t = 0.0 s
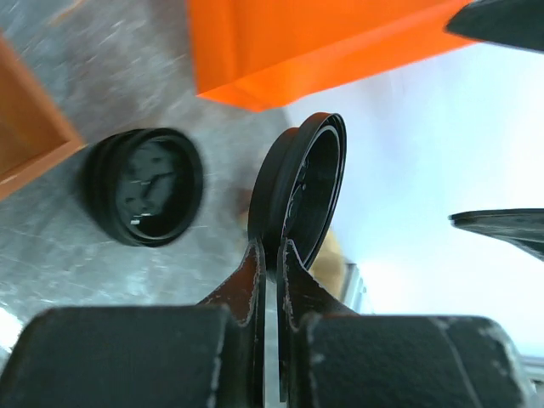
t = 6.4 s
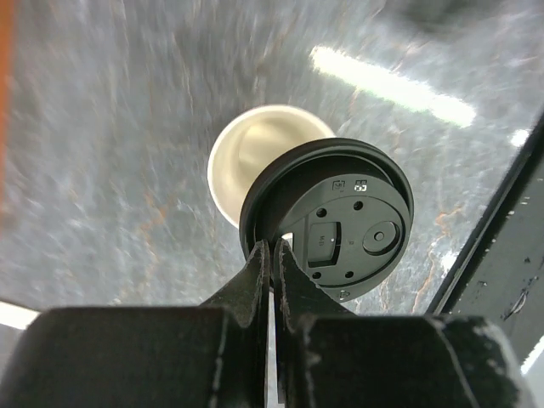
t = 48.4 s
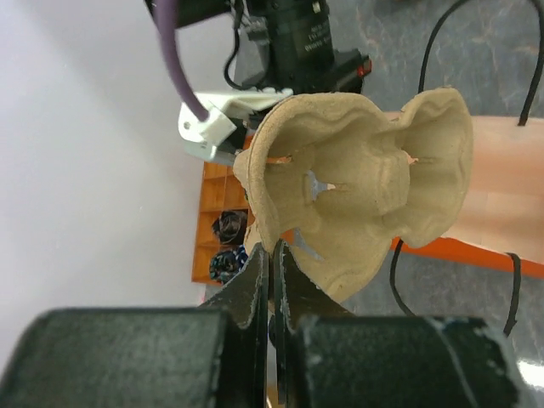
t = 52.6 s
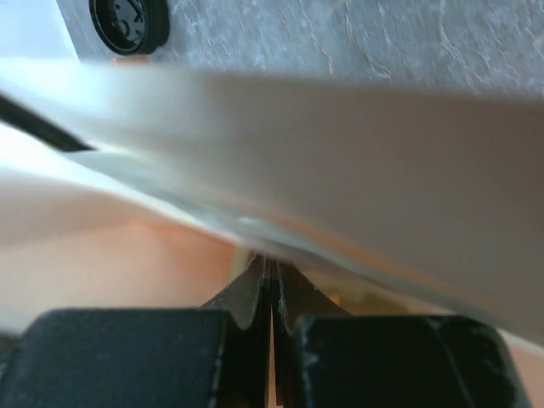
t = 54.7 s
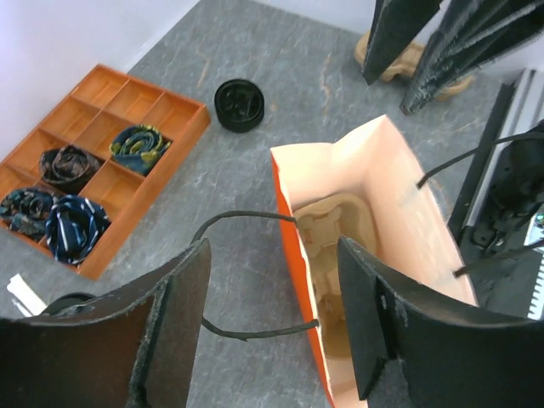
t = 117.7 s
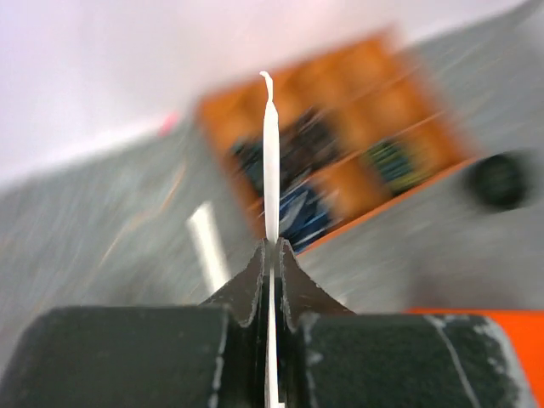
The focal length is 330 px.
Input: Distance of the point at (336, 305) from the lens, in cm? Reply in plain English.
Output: Seen from the camera, the point at (336, 305) lies at a depth of 7.9 centimetres.
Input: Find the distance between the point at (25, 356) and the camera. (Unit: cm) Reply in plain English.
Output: The estimated depth of the point at (25, 356) from the camera is 3.1 centimetres.
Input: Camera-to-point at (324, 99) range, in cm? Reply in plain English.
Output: The camera is separated from the point at (324, 99) by 56.2 centimetres.
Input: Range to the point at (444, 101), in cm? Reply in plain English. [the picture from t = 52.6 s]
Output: Judging by eye, the point at (444, 101) is 24.0 centimetres from the camera.
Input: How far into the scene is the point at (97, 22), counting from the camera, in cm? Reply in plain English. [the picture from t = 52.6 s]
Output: From where the picture was taken, the point at (97, 22) is about 40.8 centimetres away.
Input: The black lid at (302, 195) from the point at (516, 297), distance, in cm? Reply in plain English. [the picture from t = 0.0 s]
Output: The direct distance between the black lid at (302, 195) and the point at (516, 297) works out to 65.4 centimetres.
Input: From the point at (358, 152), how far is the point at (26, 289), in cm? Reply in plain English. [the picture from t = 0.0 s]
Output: The point at (358, 152) and the point at (26, 289) are 49.0 centimetres apart.
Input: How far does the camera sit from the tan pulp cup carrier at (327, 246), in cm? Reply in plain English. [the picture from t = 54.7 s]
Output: Seen from the camera, the tan pulp cup carrier at (327, 246) lies at a depth of 43.9 centimetres.
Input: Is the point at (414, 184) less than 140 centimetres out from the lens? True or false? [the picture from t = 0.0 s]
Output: true
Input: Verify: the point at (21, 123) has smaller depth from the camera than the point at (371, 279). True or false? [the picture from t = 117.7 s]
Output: true
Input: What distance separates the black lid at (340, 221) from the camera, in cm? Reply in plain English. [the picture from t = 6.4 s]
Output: Along the camera's viewing axis, the black lid at (340, 221) is 14.8 centimetres out.
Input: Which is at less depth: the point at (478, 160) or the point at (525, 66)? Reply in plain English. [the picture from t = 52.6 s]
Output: Of the point at (478, 160) and the point at (525, 66), the camera is closer to the point at (525, 66).
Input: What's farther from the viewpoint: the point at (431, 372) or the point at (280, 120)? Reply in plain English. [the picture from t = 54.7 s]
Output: Of the point at (431, 372) and the point at (280, 120), the camera is farther from the point at (280, 120).
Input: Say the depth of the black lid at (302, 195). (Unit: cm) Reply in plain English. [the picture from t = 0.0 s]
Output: The distance between the lens and the black lid at (302, 195) is 20.4 centimetres.
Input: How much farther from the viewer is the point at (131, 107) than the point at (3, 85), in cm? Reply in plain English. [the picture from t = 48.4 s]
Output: How much farther the point at (131, 107) is than the point at (3, 85) from the camera: 16.8 centimetres.
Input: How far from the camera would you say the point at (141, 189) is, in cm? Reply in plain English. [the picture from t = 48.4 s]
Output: The point at (141, 189) appears at a camera distance of 73.2 centimetres.
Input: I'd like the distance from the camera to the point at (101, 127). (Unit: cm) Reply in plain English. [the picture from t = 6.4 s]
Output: The range from the camera to the point at (101, 127) is 29.2 centimetres.
